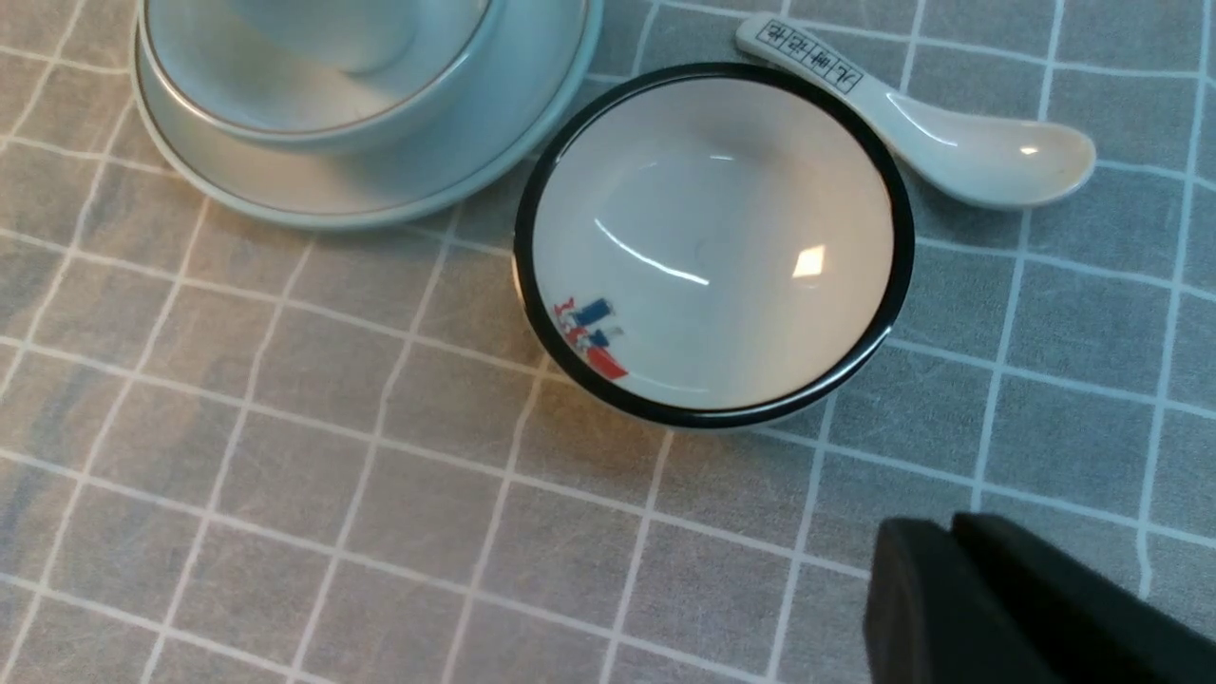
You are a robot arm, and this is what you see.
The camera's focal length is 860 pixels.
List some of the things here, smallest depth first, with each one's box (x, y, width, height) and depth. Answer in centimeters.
1. white bowl with black rim: [515, 64, 399, 365], 27.8 cm
2. white ceramic spoon: [736, 12, 360, 197], 28.8 cm

